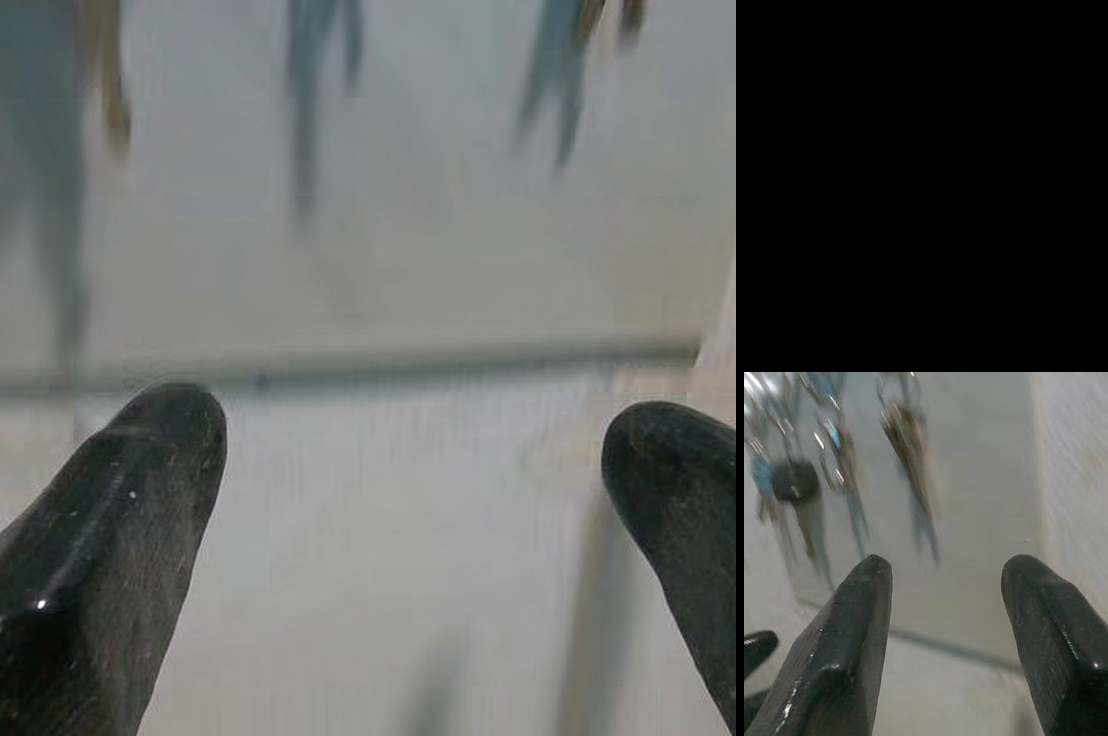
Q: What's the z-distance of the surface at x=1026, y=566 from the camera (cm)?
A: about 9.1 cm
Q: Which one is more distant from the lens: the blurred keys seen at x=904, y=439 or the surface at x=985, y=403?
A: the blurred keys seen at x=904, y=439
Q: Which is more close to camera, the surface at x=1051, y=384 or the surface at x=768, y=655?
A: the surface at x=1051, y=384
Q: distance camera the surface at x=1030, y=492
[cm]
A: about 14.3 cm
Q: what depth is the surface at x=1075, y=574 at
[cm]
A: about 14.2 cm
